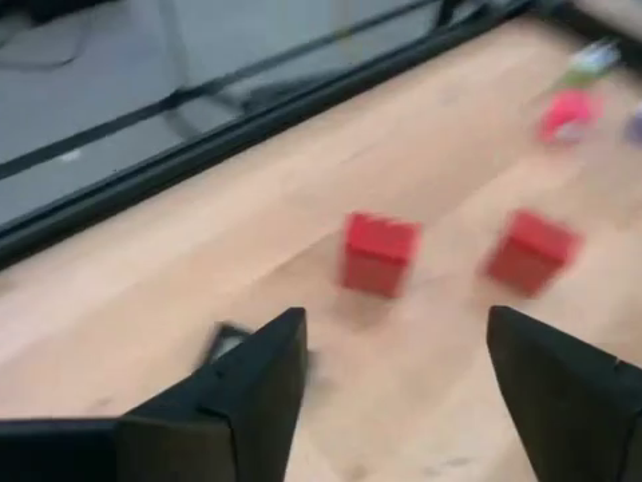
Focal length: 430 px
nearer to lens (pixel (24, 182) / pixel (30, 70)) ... pixel (24, 182)
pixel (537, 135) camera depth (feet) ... 1.3
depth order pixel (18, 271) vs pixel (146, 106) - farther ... pixel (146, 106)
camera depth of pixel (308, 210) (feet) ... 1.1
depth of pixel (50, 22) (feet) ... 5.9
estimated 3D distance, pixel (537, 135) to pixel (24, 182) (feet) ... 4.7
